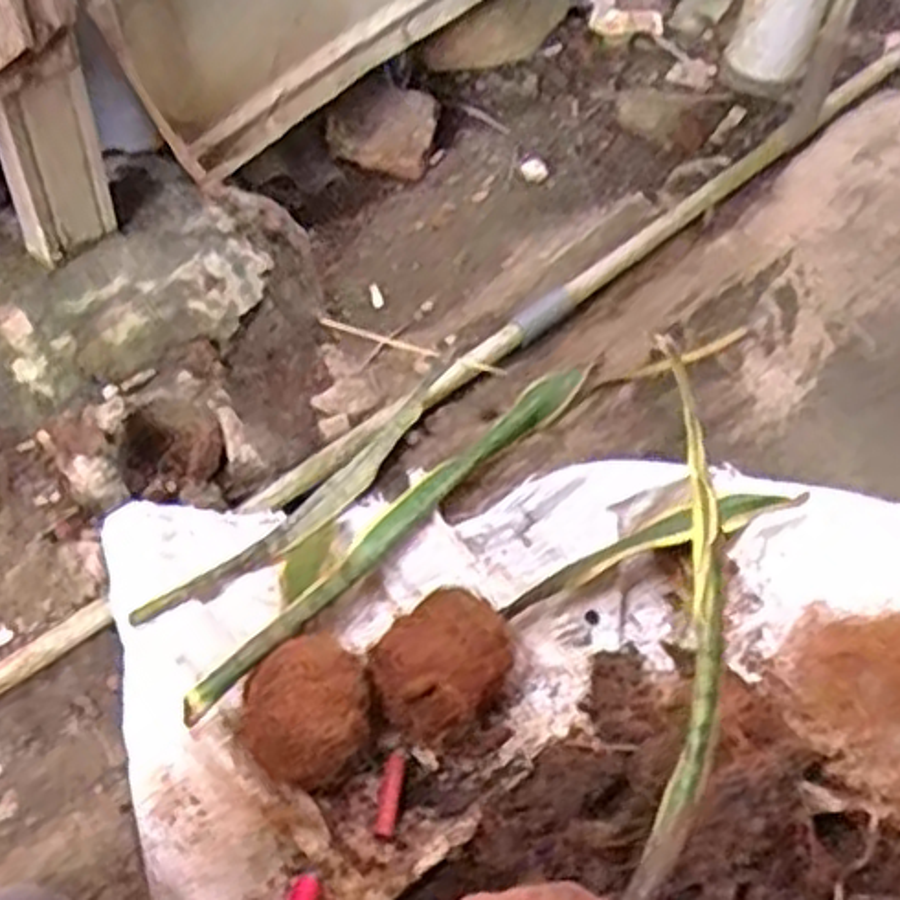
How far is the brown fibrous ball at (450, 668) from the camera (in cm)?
74.5
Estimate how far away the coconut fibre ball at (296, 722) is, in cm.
72.6
